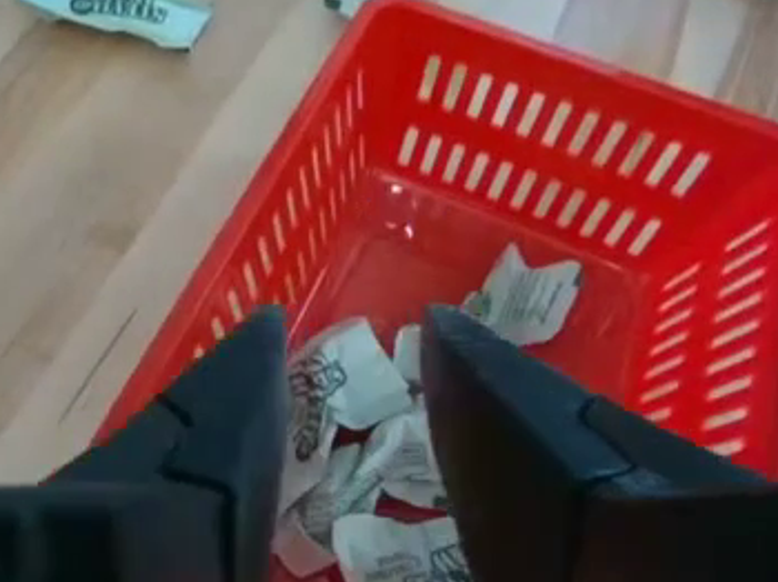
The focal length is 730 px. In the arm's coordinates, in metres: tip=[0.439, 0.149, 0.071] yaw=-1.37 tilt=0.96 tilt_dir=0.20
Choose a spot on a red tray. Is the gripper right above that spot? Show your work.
Red tray: at (474, 143)
Going straight down, the gripper lands at: (348, 466)
Offset right in the picture ≈ 0.037 m
Offset up in the picture ≈ 0.086 m
Picture right, in the arm's axes = (cos(yaw), sin(yaw)) = (cos(-1.37), sin(-1.37)) = (0.199, -0.980)
Picture up, in the arm's axes = (-sin(yaw), cos(yaw)) = (0.980, 0.199)
Move = offset right × picture right + offset up × picture up = 0.037 × (0.199, -0.980) + 0.086 × (0.980, 0.199) = (0.092, -0.019) m
Goal = tip + move = (0.439, 0.149) + (0.092, -0.019) = (0.531, 0.130) m
Length of the move = √(0.092² + (-0.019)²) = 0.094 m
Lined up (within 0.02 m)? 0.094 ≥ 0.02, so no
